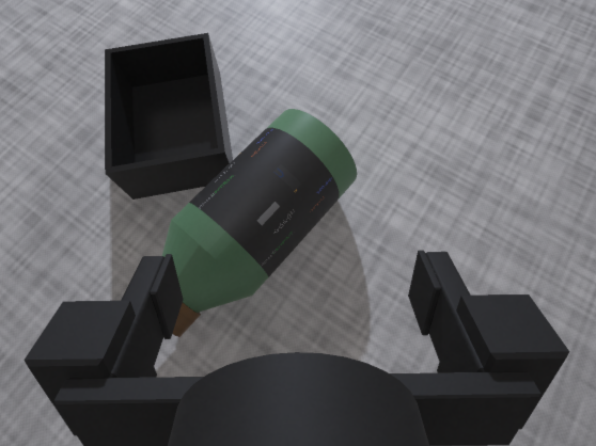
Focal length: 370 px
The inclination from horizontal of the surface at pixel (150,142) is 0 deg.
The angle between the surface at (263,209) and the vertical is 67 deg.
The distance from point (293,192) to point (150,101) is 0.139 m.
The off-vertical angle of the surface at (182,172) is 0 deg.
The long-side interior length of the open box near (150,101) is 0.079 m.
